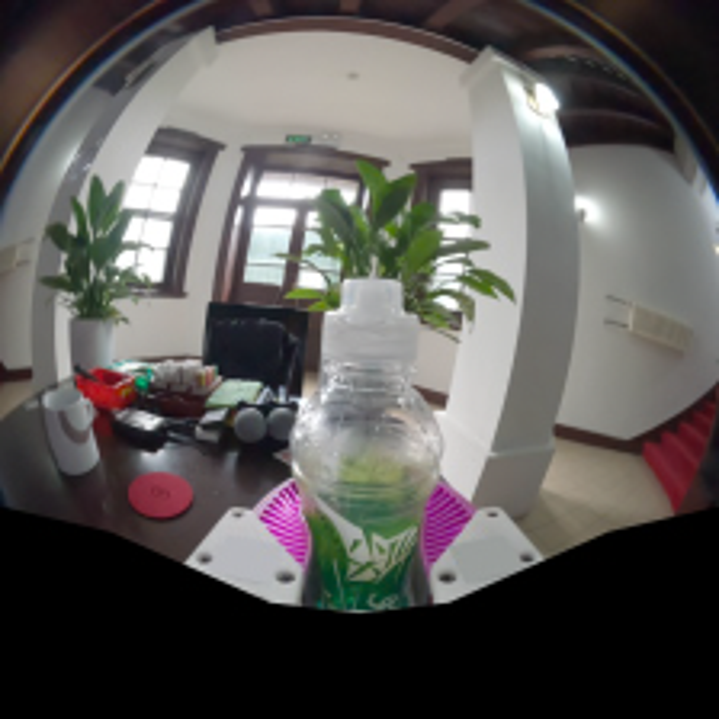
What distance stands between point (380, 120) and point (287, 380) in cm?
325.1

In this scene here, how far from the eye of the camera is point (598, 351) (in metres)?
1.96

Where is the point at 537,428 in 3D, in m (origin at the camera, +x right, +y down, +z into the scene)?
(0.811, 0.324, 1.073)

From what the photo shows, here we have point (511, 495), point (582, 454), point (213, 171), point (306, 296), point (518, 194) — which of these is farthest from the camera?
point (213, 171)

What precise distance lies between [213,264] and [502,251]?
311.8 centimetres

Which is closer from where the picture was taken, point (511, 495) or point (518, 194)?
point (518, 194)

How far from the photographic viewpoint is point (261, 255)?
3297 mm

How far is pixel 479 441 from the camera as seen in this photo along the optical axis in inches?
43.82

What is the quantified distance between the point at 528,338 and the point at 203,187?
372.7 cm

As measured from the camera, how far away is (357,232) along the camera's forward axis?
1.812 feet

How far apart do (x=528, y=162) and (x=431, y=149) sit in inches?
107.25

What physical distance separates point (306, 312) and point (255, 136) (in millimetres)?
3339

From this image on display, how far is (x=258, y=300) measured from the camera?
340.6cm

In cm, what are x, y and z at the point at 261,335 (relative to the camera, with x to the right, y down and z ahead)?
(-34.3, -7.8, 92.3)

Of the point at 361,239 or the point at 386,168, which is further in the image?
the point at 386,168

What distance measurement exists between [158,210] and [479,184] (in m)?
3.50

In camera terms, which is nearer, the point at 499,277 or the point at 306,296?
the point at 499,277

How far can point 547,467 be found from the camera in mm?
1074

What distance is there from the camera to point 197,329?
3.04 metres

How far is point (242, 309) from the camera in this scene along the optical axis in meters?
1.05

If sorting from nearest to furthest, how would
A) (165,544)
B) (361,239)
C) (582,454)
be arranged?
(165,544)
(361,239)
(582,454)

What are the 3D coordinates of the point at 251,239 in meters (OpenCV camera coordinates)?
(-1.423, -1.547, 3.223)

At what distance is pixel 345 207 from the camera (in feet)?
1.74
